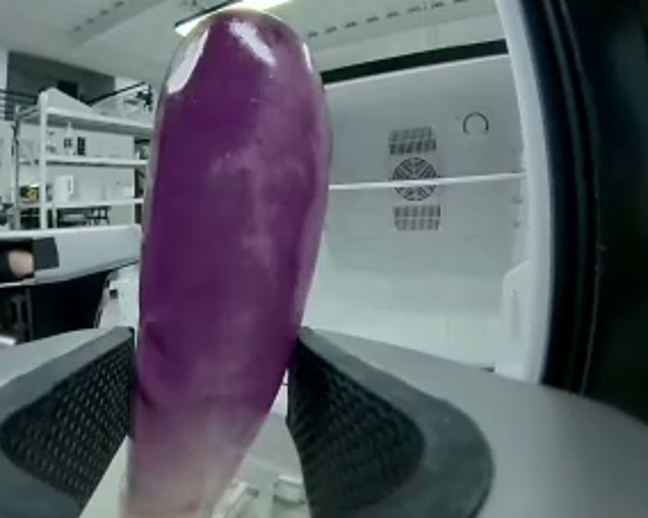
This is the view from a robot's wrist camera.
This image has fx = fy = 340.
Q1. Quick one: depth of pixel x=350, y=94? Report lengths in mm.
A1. 544mm

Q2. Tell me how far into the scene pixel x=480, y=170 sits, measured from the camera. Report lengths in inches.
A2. 25.6in

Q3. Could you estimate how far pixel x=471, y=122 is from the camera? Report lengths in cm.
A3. 64.1cm

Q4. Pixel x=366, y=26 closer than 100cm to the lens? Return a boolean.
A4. false

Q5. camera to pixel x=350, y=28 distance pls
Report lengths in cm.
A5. 357.6cm

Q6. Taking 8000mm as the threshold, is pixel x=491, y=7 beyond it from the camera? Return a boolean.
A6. false

